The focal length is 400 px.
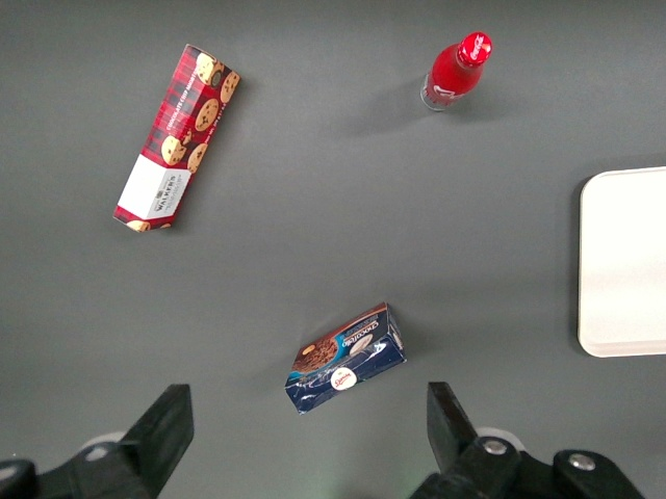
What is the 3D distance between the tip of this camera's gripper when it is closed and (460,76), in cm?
34.6

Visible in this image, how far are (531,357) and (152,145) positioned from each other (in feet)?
1.912

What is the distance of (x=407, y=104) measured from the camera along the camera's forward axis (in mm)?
519

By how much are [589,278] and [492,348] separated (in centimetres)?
16.7

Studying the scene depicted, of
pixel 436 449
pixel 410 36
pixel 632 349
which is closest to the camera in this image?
pixel 436 449

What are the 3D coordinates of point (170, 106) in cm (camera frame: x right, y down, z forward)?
(-18.6, -16.7, 45.1)

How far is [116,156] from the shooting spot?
0.536 metres

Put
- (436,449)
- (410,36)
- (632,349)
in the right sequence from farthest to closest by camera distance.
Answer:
(632,349), (410,36), (436,449)

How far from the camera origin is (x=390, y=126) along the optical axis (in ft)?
1.722

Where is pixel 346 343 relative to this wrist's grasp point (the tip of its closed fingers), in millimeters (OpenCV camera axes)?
(25, 60, 350)

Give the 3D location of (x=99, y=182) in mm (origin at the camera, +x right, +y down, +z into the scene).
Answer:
(-321, -99, 544)

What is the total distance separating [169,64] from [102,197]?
19.8 cm

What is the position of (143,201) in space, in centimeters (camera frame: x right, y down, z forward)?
(-22.7, -6.4, 47.4)

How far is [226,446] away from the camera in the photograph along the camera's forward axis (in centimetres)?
63.4

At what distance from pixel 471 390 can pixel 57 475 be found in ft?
1.941

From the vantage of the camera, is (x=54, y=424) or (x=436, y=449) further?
(x=54, y=424)

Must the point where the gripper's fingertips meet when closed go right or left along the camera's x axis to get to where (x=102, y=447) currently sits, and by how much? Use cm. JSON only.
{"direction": "left", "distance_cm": 5.1}

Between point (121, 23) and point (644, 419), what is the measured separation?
918 millimetres

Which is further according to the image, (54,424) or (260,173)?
(54,424)

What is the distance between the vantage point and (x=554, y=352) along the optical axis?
0.587 m

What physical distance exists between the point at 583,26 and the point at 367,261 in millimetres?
400

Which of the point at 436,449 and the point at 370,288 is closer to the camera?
the point at 436,449

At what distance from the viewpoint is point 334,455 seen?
63.7 centimetres

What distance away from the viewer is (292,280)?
1.878 feet

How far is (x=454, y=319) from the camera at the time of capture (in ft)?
1.908

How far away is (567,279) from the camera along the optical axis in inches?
22.22

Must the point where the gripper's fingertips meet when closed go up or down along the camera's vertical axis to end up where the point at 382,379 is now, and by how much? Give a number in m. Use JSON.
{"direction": "down", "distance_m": 0.135}
